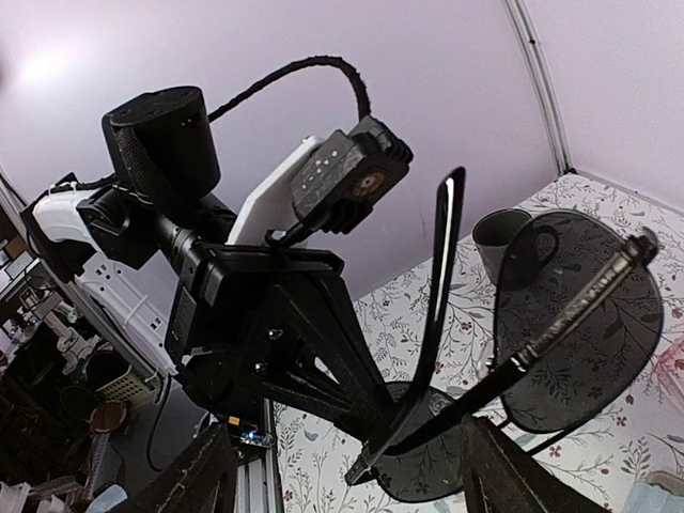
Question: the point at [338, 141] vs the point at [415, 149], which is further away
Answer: The point at [415, 149].

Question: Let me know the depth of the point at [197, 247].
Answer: Approx. 15.4 centimetres.

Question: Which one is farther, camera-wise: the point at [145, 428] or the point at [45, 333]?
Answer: The point at [45, 333].

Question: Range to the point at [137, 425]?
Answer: Approx. 63.2 centimetres.

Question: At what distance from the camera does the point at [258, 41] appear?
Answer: Approx. 50.6 centimetres.

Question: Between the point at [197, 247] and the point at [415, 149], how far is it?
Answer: Approx. 55.3 centimetres.

